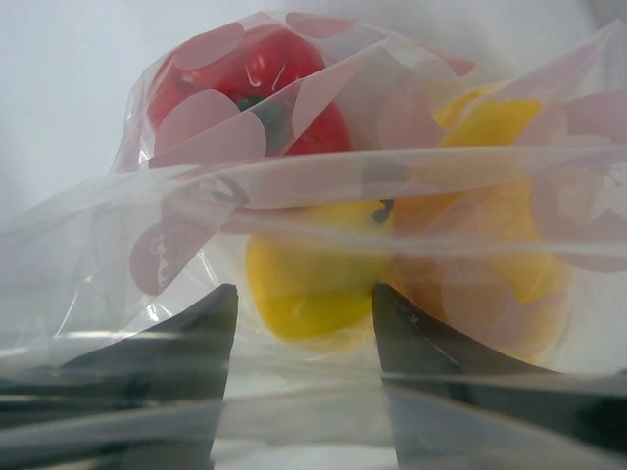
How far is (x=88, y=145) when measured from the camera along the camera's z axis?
1.024 ft

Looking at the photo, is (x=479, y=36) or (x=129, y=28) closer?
(x=479, y=36)

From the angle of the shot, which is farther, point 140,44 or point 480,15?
point 140,44

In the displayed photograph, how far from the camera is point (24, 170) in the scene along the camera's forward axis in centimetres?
37.1

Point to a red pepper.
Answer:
(245, 88)

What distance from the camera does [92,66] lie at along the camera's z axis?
0.290m

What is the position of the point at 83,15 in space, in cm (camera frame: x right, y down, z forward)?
(-17.2, -16.7, 28.4)

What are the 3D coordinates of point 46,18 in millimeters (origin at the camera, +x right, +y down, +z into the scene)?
(-216, -178, 307)

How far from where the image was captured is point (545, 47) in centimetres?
15.3

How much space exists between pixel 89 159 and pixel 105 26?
0.102 meters

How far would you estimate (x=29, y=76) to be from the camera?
0.335 m

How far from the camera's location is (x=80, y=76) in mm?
300

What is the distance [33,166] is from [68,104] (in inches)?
3.49

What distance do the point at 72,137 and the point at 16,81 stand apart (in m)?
0.093

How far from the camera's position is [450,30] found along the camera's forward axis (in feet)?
0.552

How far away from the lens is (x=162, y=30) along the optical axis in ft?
0.818

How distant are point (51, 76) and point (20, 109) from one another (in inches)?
2.55
